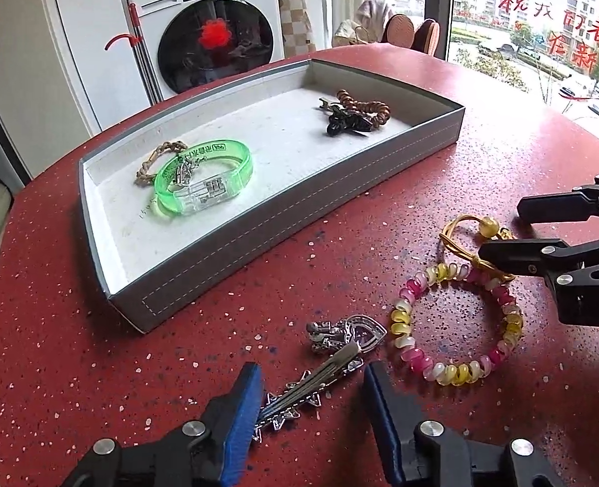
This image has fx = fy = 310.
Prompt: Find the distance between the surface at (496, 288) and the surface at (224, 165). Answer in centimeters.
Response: 20.6 cm

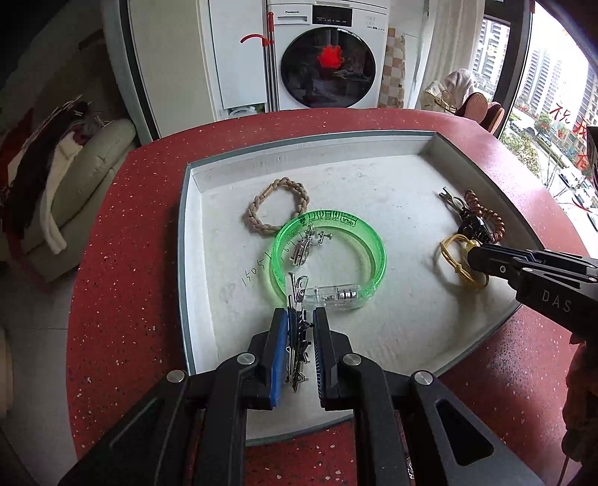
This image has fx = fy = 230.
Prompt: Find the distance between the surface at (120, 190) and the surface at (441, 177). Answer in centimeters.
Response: 40.0 cm

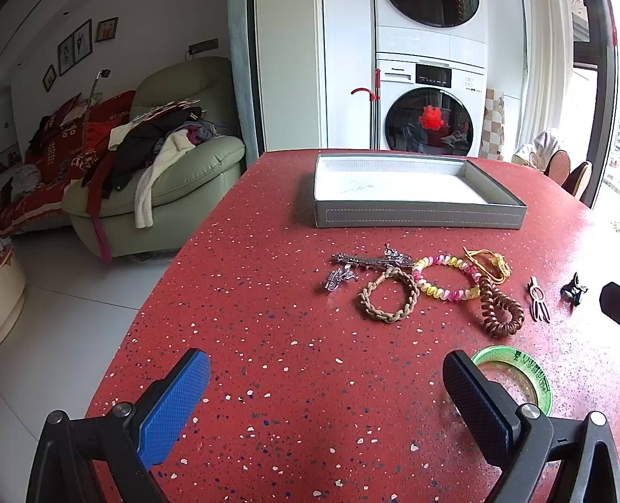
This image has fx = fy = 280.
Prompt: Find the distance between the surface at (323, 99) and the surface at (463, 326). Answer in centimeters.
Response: 123.5 cm

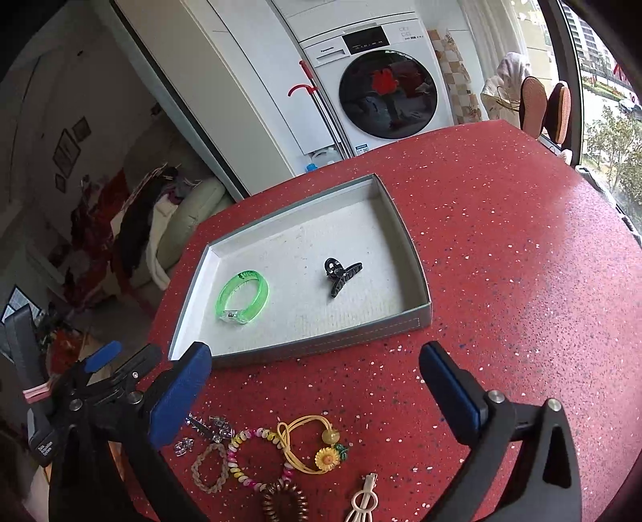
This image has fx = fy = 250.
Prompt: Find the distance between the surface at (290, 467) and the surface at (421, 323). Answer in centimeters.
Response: 15.6 cm

